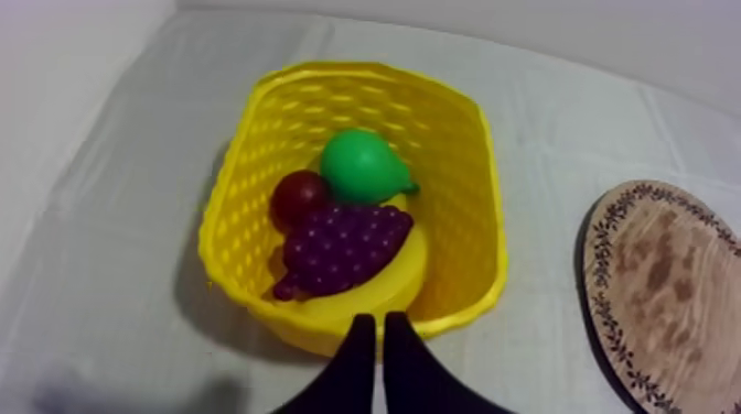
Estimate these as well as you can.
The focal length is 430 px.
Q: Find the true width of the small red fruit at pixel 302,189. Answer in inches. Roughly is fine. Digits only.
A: 2
